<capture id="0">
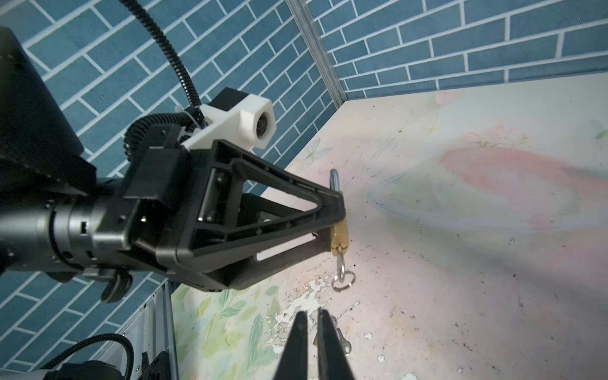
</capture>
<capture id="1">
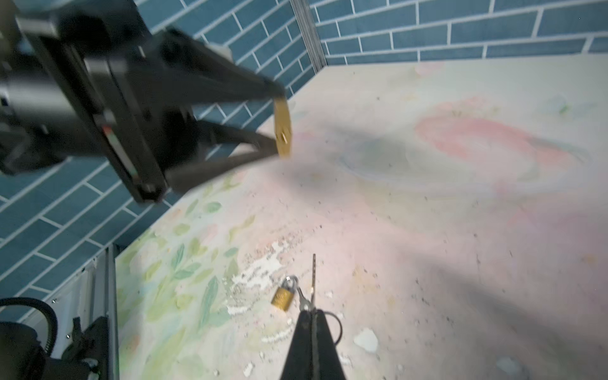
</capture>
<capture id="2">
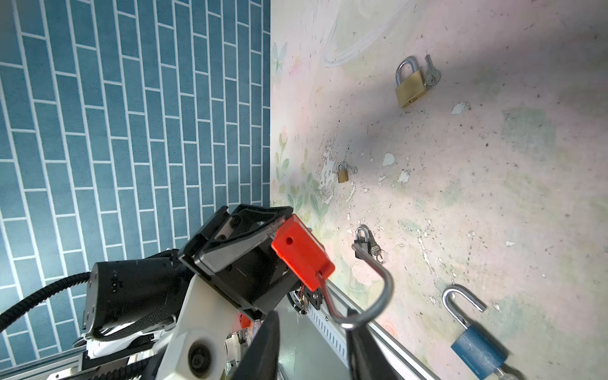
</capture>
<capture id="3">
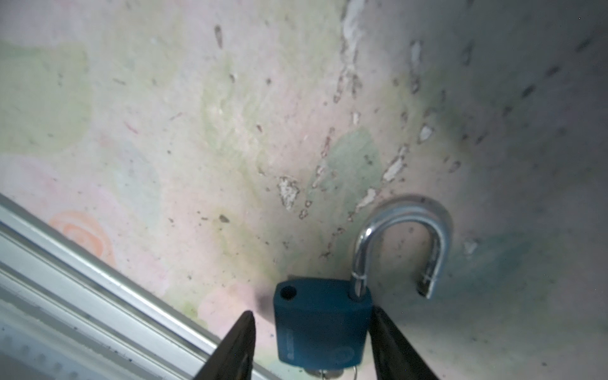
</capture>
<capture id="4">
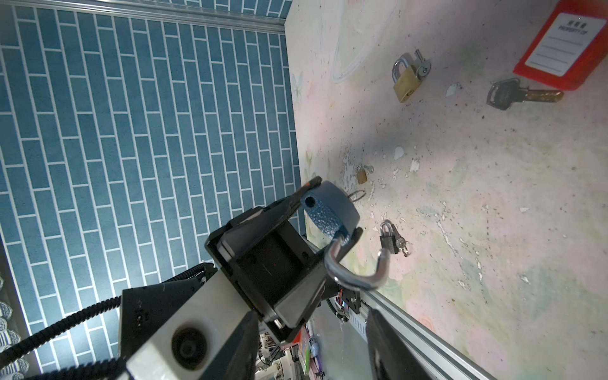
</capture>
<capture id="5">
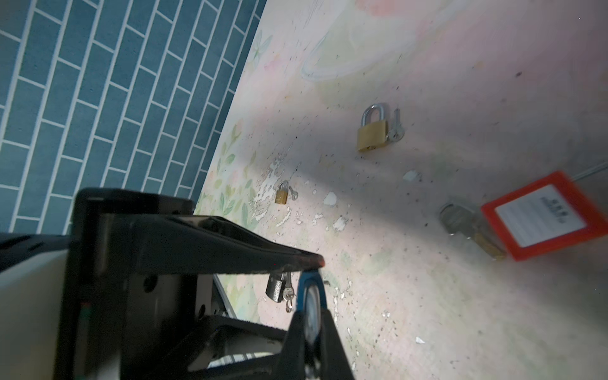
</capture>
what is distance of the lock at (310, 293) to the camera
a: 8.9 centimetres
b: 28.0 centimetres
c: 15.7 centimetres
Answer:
a
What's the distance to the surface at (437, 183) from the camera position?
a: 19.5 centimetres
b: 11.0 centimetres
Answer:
a
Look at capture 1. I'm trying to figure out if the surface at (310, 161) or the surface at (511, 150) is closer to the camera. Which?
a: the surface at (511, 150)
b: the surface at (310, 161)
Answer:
a
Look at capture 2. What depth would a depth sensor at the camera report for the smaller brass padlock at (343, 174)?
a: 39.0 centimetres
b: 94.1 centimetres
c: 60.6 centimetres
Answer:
a
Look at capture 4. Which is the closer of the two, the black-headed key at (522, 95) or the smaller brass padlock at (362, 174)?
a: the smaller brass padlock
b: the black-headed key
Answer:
b
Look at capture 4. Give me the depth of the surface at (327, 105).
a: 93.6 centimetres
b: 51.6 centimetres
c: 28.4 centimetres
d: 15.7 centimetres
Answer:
b
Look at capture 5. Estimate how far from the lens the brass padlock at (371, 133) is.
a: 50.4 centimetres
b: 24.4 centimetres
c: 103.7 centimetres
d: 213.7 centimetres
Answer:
b
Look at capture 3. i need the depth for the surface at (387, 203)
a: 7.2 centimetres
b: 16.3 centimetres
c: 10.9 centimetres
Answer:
a
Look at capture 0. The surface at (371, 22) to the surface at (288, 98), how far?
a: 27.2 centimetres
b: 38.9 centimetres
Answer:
a
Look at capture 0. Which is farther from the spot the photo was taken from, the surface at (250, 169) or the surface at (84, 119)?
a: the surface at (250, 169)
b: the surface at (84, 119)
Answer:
b
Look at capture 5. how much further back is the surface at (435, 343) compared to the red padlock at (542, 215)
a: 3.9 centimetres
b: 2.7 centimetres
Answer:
a
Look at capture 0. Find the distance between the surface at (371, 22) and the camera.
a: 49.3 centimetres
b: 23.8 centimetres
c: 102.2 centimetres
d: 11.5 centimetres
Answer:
a
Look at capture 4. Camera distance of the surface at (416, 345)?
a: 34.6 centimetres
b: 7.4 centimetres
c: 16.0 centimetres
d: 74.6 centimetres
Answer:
a
